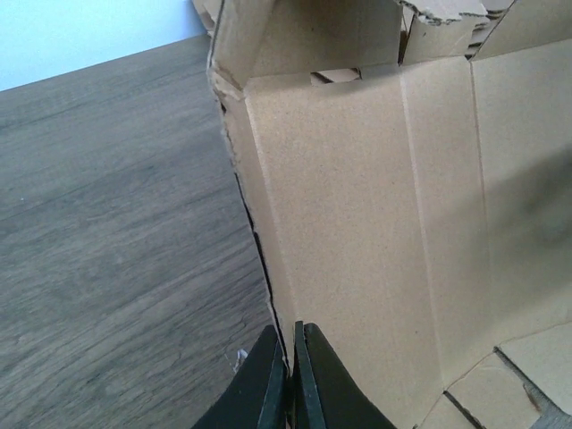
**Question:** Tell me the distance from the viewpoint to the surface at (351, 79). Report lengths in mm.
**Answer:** Approx. 133 millimeters

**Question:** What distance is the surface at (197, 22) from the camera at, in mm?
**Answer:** Approx. 530 millimeters

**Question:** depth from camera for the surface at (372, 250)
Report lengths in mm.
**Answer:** Approx. 153 millimeters

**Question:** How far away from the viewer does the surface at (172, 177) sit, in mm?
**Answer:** Approx. 324 millimeters

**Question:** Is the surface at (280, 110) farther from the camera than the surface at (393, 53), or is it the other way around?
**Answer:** The surface at (393, 53)

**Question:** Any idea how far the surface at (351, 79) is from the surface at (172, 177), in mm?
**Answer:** Approx. 232 millimeters

